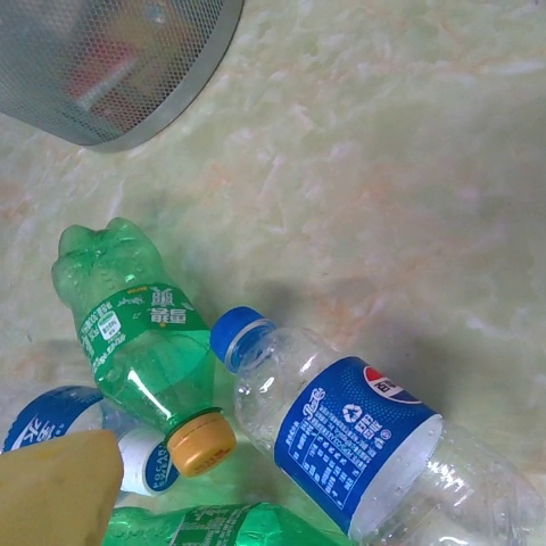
If a strip of tape covers one side edge of the picture far enough to hide the green bottle seen at (142, 334) but not the blue-capped bottle seen at (395, 472), which edge is it on: left or right?
=> left
Told to pick the object farther right in the photo, which should the robot choose: the green bottle seen at (142, 334) or the blue-capped bottle seen at (395, 472)?
=> the blue-capped bottle
If a horizontal line sweeps down the photo from its top edge, which would it touch first, the green bottle seen at (142, 334) or the blue-capped bottle seen at (395, 472)?
=> the green bottle
